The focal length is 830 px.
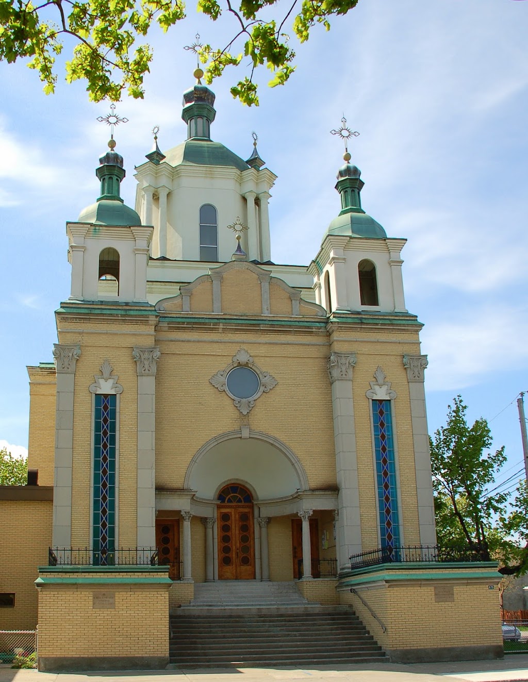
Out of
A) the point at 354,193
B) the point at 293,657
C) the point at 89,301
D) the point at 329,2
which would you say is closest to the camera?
the point at 329,2

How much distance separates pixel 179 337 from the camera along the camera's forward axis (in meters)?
24.7

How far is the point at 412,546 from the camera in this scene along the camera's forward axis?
23.3 meters

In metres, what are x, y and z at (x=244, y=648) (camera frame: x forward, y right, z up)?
(19.52, -0.46, -7.20)

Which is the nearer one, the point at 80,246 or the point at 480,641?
the point at 480,641

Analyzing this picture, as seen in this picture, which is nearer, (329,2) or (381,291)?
(329,2)

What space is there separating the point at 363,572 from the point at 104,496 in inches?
277

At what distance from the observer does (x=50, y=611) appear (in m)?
18.5

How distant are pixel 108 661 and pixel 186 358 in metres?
9.18

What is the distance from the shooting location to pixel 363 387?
2473cm

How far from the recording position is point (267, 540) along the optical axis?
2514cm

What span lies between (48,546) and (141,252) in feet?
29.0

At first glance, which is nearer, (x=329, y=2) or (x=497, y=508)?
(x=329, y=2)

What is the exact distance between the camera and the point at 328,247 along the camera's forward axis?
26453 mm

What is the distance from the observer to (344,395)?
24469 millimetres

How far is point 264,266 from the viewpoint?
102 ft

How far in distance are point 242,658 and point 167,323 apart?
389 inches

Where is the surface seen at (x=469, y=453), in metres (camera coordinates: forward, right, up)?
(28.28, 6.97, -3.83)

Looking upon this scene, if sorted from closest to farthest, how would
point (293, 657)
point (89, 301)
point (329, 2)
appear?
point (329, 2) → point (293, 657) → point (89, 301)

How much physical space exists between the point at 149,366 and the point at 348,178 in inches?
392

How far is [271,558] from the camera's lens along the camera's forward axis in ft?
82.1

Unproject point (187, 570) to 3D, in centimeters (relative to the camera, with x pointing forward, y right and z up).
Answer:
(2272, -207, -627)

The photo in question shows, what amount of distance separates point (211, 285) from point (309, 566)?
28.8 feet
